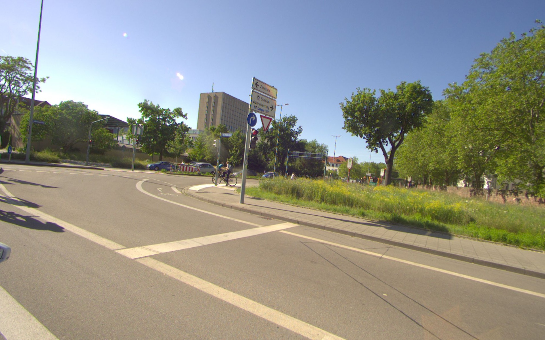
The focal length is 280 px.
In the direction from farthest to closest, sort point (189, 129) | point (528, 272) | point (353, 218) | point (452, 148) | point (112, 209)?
point (189, 129), point (452, 148), point (353, 218), point (112, 209), point (528, 272)

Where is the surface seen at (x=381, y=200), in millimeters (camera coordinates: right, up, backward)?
(5159, -1043, -13466)

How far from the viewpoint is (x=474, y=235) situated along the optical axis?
9.62 metres

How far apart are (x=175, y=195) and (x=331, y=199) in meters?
7.53

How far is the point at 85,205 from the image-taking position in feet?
26.5

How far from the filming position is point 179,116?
56.0 m

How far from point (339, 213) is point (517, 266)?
6.07m

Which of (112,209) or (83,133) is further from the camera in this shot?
(83,133)

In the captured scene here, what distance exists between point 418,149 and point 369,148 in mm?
30000

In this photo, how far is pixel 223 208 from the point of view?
11.3m

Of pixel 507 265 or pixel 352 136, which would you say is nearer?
pixel 507 265

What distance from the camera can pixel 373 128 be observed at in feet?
80.6

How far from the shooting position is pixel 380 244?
7.90 m

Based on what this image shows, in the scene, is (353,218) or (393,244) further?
(353,218)

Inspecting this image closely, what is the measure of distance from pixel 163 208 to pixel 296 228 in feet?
14.9

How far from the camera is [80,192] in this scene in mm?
10559

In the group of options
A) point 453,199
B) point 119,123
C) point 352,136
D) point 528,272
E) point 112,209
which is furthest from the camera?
point 119,123

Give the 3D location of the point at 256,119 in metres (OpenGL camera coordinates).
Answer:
(-0.76, 2.46, -12.22)

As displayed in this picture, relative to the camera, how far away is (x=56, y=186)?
11.3m

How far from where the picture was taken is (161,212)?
8.68 m

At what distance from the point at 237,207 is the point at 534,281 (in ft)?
28.9

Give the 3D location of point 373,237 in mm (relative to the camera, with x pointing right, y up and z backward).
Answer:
(2993, -1724, -8393)

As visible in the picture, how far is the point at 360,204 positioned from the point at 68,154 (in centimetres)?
4525
